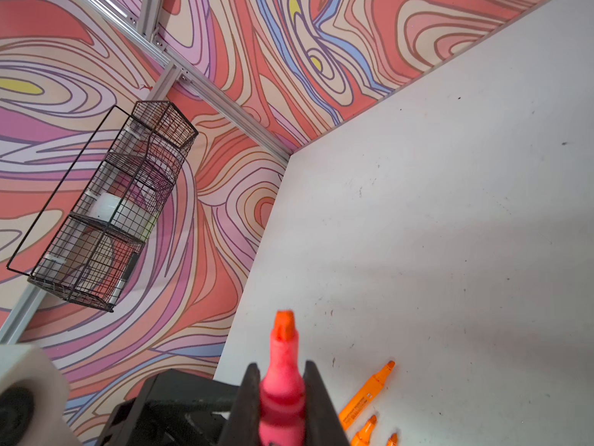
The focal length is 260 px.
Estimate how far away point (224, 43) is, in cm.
59.1
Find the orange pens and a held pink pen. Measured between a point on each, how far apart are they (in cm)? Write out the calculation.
Orange pens: at (366, 394), depth ≈ 28.1 cm
Held pink pen: at (280, 394), depth ≈ 7.2 cm
Offset in the image plane ≈ 15.9 cm
Depth offset = 28.1 − 7.2 = 20.9 cm
Straight-line distance = √(offset in the image plane² + depth offset²) = √(15.9² + 20.9²) = 26.3 cm
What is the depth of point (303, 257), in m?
0.502
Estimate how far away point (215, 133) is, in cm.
71.6
